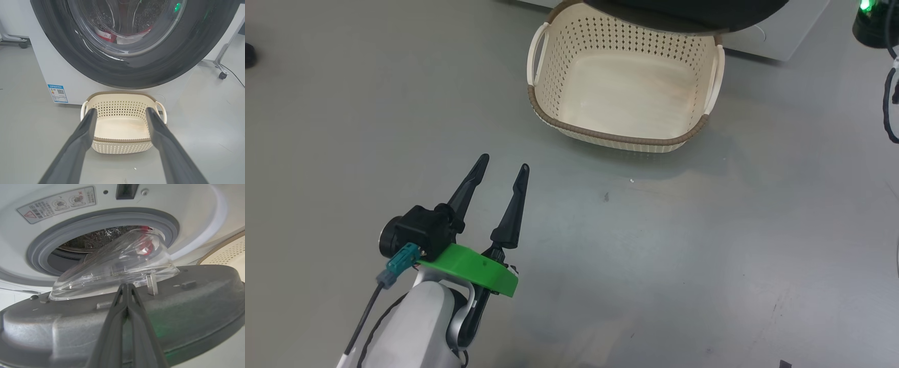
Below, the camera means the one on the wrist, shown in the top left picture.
**What's the distance from my viewpoint to the surface at <20, 36> in inches? Leave out the unit.**
26.8

**The surface at <2, 110> — depth in inches? Leave out the unit.**
17.3

**what depth is the surface at <72, 73> at
Use inches. Leave out the unit.**
14.5

**Tell me the distance between the surface at <2, 110> and the surface at <72, 73>. Use inches. Leave out the unit.**
13.1

**Estimate depth: the surface at <41, 9>. Use inches. Leave out the unit.**
7.6

**how about the surface at <23, 120>, is it farther than 37 inches from the camera
Reply YES or NO.**
NO.

